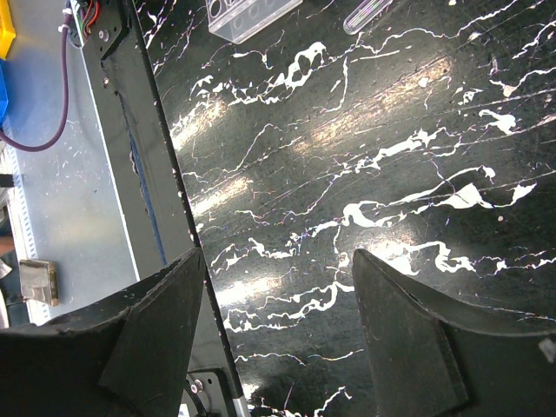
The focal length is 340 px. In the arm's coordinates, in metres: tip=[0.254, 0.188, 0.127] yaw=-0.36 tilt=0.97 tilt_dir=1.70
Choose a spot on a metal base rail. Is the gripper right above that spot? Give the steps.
Metal base rail: at (143, 130)
Spot straight below the gripper: (374, 230)
Gap right in the image: about -0.286 m
Gap up in the image: about 0.106 m
Image right, in the arm's axes = (cos(yaw), sin(yaw)) = (cos(-0.36), sin(-0.36)) = (0.936, -0.352)
Image up, in the arm's axes = (-sin(yaw), cos(yaw)) = (0.352, 0.936)
Move = gap right * image right + gap up * image up = -0.286 * (0.936, -0.352) + 0.106 * (0.352, 0.936) = (-0.230, 0.200) m
New position = tip + move = (0.254, 0.188) + (-0.230, 0.200) = (0.024, 0.388) m
Distance to move = sqrt((-0.230)^2 + 0.200^2) = 0.305 m
Lined up (within 0.02 m)? 0.305 >= 0.02, so no
